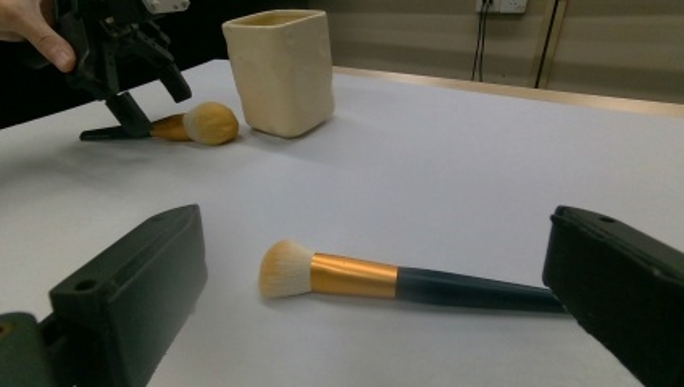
d(the point at 21,129, the point at 562,18) (cm): 150
Distance (the point at 605,65, the point at 83,184) (cm): 153
nearer item, the point at 562,18 vs the point at 575,363: point at 575,363
